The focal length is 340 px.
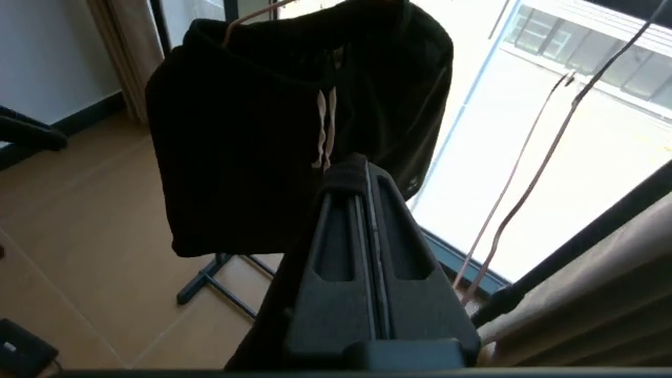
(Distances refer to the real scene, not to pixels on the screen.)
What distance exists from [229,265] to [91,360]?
1.718 feet

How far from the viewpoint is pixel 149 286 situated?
50.33 inches

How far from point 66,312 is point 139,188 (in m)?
0.562

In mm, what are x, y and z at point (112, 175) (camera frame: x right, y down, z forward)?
(-1011, -68, 1551)

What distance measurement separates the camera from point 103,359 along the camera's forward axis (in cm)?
111.0

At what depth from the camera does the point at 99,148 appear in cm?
163.1

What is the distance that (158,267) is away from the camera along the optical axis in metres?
1.328

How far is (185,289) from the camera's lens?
1.263 m

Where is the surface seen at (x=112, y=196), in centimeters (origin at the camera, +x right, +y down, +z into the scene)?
(-96.6, 2.7, 148.3)

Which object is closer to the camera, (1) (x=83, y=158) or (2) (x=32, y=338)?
(2) (x=32, y=338)

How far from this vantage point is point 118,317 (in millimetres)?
1196

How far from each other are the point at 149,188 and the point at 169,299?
550mm

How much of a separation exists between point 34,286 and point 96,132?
79.6cm

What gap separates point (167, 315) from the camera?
1.224 metres

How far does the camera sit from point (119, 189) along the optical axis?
1.511 metres

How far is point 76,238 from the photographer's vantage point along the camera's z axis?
4.416 feet

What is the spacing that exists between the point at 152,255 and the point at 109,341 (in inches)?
12.99

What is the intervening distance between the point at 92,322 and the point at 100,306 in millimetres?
59

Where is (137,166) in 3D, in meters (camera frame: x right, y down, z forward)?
(-0.928, -0.115, 1.602)
